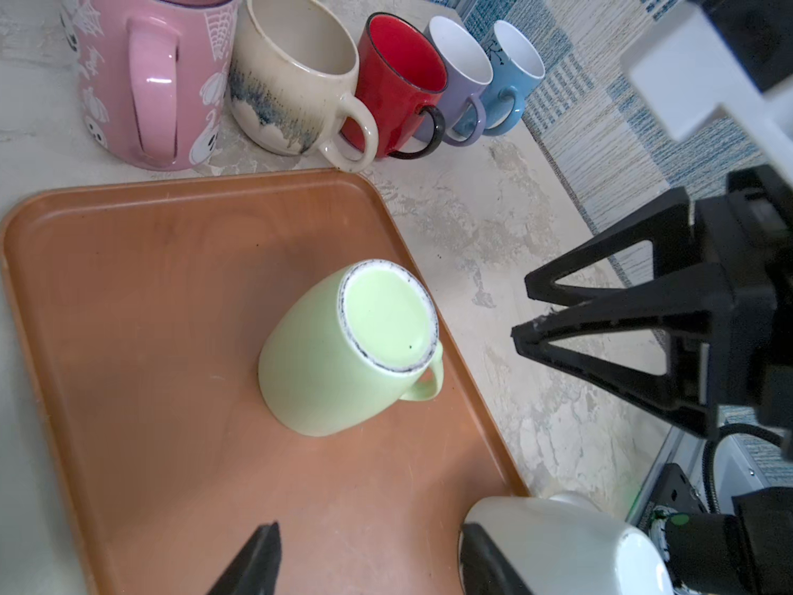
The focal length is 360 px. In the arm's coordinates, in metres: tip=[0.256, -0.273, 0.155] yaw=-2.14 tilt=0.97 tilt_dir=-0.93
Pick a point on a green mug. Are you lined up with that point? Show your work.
Green mug: at (350, 351)
Going straight down, the gripper lands at: (258, 492)
Error right in the picture ≈ 0.014 m
Error up in the picture ≈ 0.055 m
Picture right, in the arm's axes = (cos(yaw), sin(yaw)) = (cos(-2.14), sin(-2.14)) = (-0.539, -0.842)
Picture up, in the arm's axes = (-sin(yaw), cos(yaw)) = (0.842, -0.539)
Move = error right · picture right + error up · picture up = 0.014 · (-0.539, -0.842) + 0.055 · (0.842, -0.539) = (0.039, -0.041) m
Target = tip + move = (0.256, -0.273) + (0.039, -0.041) = (0.295, -0.314) m
Length of the move = √(0.039² + (-0.041)²) = 0.057 m
Lined up (within 0.02 m)? 0.057 ≥ 0.02, so no
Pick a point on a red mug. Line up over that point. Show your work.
Red mug: at (407, 98)
Going straight down, the gripper lands at: (258, 492)
Error right in the picture ≈ 0.083 m
Error up in the picture ≈ 0.291 m
Picture right, in the arm's axes = (cos(yaw), sin(yaw)) = (cos(-2.14), sin(-2.14)) = (-0.539, -0.842)
Picture up, in the arm's axes = (-sin(yaw), cos(yaw)) = (0.842, -0.539)
Move = error right · picture right + error up · picture up = 0.083 · (-0.539, -0.842) + 0.291 · (0.842, -0.539) = (0.200, -0.227) m
Target = tip + move = (0.256, -0.273) + (0.200, -0.227) = (0.456, -0.500) m
Length of the move = √(0.200² + (-0.227)²) = 0.303 m
Lined up to begin with (within 0.02 m)? 0.303 ≥ 0.02, so no
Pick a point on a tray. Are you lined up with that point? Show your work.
Tray: at (156, 276)
Going straight down, the gripper lands at: (258, 492)
Error right in the picture ≈ -0.075 m
Error up in the picture ≈ 0.118 m
Picture right, in the arm's axes = (cos(yaw), sin(yaw)) = (cos(-2.14), sin(-2.14)) = (-0.539, -0.842)
Picture up, in the arm's axes = (-sin(yaw), cos(yaw)) = (0.842, -0.539)
Move = error right · picture right + error up · picture up = -0.075 · (-0.539, -0.842) + 0.118 · (0.842, -0.539) = (0.140, 0.000) m
Target = tip + move = (0.256, -0.273) + (0.140, 0.000) = (0.396, -0.273) m
Length of the move = √(0.140² + 0.000²) = 0.140 m
Lined up (within 0.02 m)? 0.140 ≥ 0.02, so no
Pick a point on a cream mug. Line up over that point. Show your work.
Cream mug: at (294, 71)
Going straight down, the gripper lands at: (258, 492)
Error right in the picture ≈ -0.018 m, after correcting for the viewing angle (in raw pixels, the point is right of the landing spot)
Error up in the picture ≈ 0.241 m
Picture right, in the arm's axes = (cos(yaw), sin(yaw)) = (cos(-2.14), sin(-2.14)) = (-0.539, -0.842)
Picture up, in the arm's axes = (-sin(yaw), cos(yaw)) = (0.842, -0.539)
Move = error right · picture right + error up · picture up = -0.018 · (-0.539, -0.842) + 0.241 · (0.842, -0.539) = (0.213, -0.115) m
Target = tip + move = (0.256, -0.273) + (0.213, -0.115) = (0.469, -0.388) m
Length of the move = √(0.213² + (-0.115)²) = 0.242 m
Lined up to begin with (within 0.02 m)? 0.242 ≥ 0.02, so no
